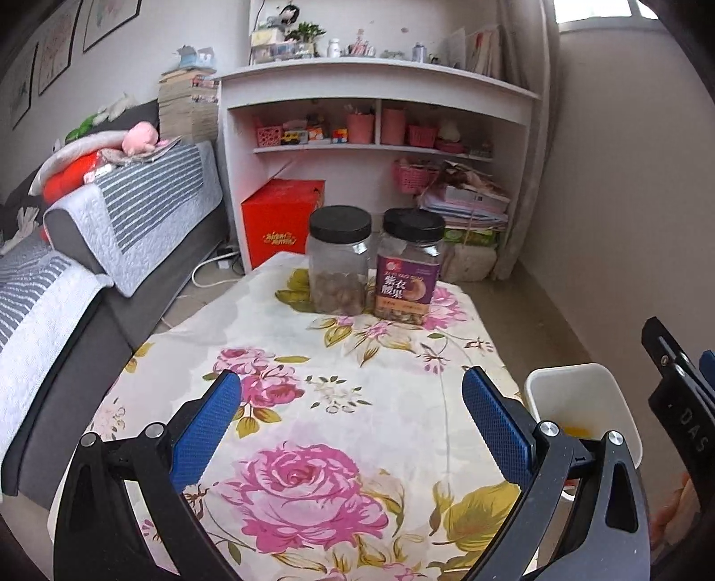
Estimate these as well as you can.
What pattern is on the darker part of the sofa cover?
It has stripes.
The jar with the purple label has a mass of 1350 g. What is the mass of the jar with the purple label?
Its mass is 1350 g.
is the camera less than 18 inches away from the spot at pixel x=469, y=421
Yep
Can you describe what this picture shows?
A two-jaw gripper with blue pads reaches over a cloth-covered table holding two clear jars with black lids, in a room with a grey sofa, a white shelf unit and a white bin.
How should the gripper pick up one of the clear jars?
Grip it gently around the sides of its body and keep it upright as you lift.
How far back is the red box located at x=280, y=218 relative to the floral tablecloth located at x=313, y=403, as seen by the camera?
22.8 inches
